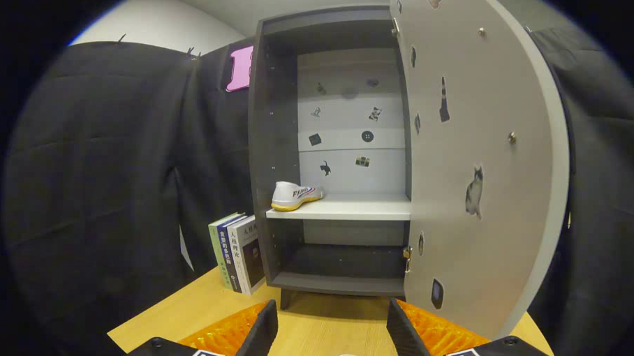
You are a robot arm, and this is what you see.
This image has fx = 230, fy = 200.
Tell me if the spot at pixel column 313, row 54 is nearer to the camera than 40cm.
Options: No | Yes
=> No
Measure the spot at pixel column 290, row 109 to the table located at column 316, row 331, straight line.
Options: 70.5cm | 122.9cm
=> 70.5cm
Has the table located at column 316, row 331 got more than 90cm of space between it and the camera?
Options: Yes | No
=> No
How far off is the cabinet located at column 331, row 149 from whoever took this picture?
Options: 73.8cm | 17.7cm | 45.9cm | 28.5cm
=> 73.8cm
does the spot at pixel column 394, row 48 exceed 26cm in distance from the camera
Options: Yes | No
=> Yes
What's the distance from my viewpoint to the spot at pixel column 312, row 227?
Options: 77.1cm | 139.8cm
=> 77.1cm
